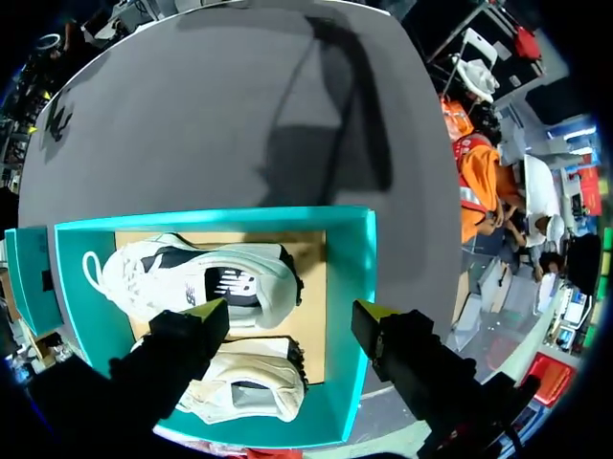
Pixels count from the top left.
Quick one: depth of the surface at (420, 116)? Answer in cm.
29.5 cm or so.
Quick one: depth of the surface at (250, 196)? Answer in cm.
26.9 cm or so.
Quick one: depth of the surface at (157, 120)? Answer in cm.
25.1 cm or so.
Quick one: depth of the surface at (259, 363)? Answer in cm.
20.6 cm or so.
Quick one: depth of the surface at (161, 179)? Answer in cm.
25.6 cm or so.
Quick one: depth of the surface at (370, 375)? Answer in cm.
29.2 cm or so.
